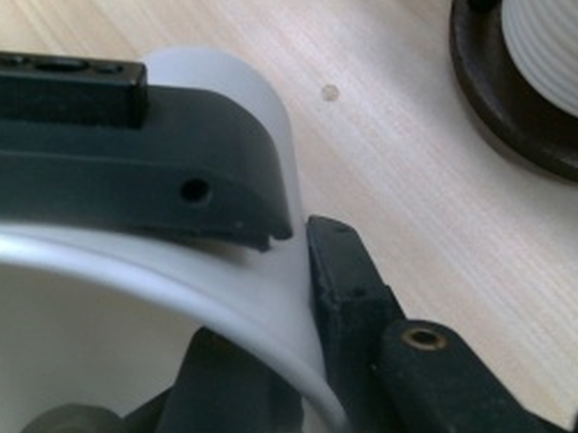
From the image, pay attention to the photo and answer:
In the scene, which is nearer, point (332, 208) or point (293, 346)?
point (293, 346)

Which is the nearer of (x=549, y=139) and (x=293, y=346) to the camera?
(x=293, y=346)

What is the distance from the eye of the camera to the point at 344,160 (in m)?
0.171

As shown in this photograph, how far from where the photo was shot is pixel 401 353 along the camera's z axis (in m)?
0.064

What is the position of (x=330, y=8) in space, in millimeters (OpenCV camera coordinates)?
(14, -75, 182)

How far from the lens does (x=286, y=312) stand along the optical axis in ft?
0.221

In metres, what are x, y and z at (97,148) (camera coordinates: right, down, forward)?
(-0.016, -0.006, 0.041)

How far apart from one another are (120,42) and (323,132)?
0.092 m

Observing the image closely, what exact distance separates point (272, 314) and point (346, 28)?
14.2 centimetres

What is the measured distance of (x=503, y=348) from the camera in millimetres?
152

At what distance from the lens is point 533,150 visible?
0.498ft

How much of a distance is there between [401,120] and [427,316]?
64 millimetres

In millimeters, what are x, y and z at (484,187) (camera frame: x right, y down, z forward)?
(61, -9, 161)

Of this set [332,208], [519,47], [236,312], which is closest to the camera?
[236,312]

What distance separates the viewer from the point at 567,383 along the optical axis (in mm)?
147

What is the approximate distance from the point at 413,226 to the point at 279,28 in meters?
0.087

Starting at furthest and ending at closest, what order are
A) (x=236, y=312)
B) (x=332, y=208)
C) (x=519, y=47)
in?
1. (x=332, y=208)
2. (x=519, y=47)
3. (x=236, y=312)

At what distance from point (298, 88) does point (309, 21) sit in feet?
0.084

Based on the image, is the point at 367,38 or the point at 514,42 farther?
the point at 367,38

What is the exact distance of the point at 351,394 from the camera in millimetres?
75

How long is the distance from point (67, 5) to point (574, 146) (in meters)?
0.197

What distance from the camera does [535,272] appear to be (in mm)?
154

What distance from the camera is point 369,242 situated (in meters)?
0.165
